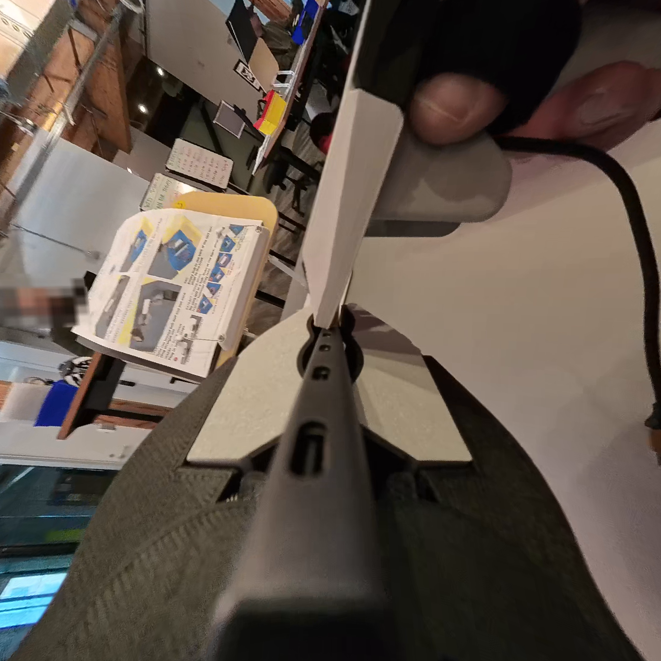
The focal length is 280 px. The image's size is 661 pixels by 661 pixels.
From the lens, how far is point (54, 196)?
362.8 cm

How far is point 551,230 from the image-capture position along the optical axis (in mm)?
244

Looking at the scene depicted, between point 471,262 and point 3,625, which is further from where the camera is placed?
point 3,625

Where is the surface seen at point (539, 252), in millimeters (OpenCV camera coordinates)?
(186, -69, 247)

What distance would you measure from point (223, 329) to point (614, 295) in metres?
0.427

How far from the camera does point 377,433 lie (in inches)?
2.69

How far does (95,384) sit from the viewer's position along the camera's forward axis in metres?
1.388

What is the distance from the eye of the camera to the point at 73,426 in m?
1.342

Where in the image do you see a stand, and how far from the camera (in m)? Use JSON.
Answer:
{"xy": [268, 219], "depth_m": 0.479}

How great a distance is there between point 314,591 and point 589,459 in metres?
0.227

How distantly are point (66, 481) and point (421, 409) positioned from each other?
519.6 centimetres

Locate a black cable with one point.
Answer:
(644, 250)

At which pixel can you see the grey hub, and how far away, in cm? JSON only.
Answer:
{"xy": [441, 182], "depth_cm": 8.0}

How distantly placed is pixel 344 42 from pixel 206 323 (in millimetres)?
3870

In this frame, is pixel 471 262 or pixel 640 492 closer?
pixel 640 492

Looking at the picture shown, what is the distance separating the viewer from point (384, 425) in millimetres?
71

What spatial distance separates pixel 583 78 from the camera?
0.083 metres

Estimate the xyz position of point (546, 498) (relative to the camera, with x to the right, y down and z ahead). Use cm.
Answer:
(4.4, 3.4, 5.6)

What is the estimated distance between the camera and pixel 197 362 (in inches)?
17.14

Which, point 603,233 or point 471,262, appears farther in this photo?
point 471,262
